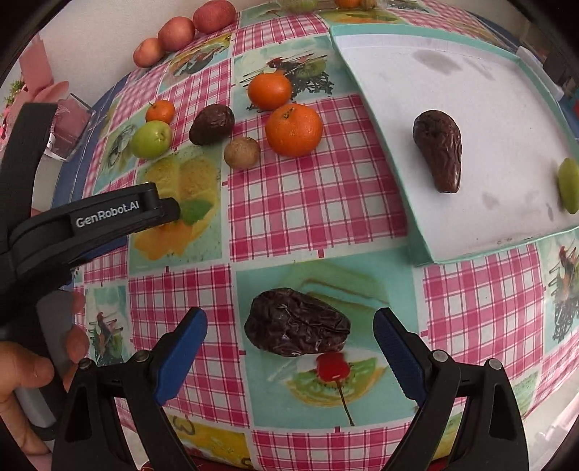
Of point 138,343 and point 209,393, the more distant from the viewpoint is point 138,343.
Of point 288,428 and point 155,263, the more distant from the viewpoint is point 155,263.
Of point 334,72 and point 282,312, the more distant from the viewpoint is point 334,72.
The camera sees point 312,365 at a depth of twelve centimetres.
